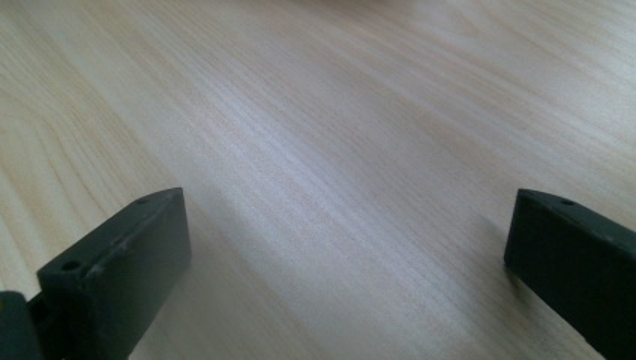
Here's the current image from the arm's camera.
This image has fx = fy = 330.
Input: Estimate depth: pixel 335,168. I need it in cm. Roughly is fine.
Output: 11 cm, roughly.
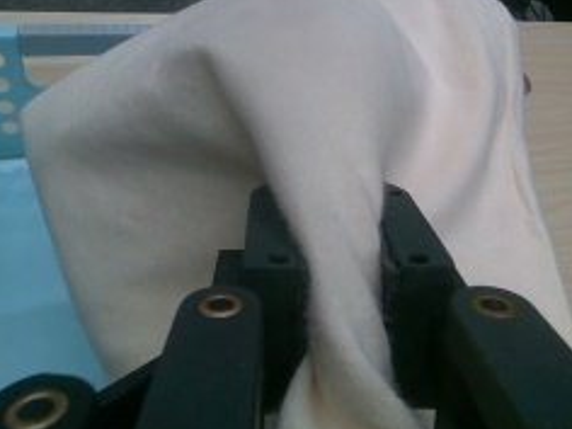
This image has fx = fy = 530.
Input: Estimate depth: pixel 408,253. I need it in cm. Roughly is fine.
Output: 8 cm, roughly.
